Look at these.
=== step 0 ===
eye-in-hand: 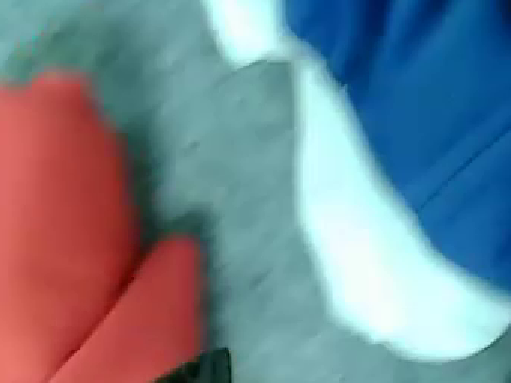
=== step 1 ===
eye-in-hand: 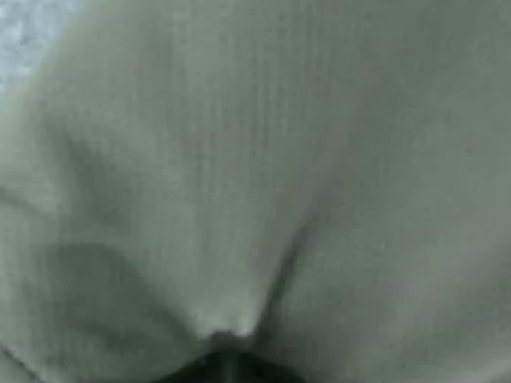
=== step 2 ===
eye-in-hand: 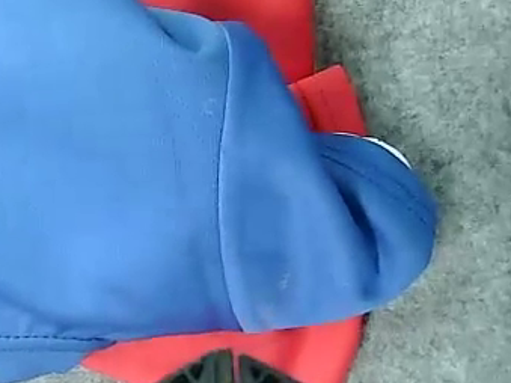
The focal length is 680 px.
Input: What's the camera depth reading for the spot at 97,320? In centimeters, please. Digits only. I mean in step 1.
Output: 10.6
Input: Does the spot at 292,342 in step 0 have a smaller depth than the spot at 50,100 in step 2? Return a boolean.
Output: false
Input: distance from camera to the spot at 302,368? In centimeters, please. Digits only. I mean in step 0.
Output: 23.7
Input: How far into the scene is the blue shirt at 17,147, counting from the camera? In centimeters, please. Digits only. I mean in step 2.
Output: 21.0
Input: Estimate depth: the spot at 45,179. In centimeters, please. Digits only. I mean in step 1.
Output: 9.4
